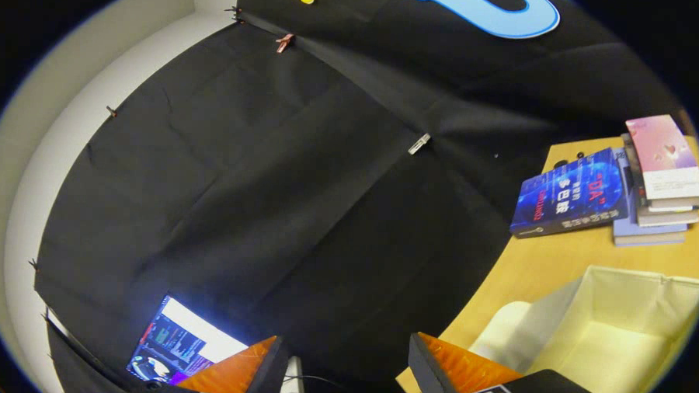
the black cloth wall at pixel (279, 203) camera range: 79.9 cm
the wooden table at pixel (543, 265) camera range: 36.1 cm
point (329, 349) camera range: 73.8 cm
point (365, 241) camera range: 81.5 cm
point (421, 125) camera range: 89.3 cm
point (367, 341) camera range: 75.8 cm
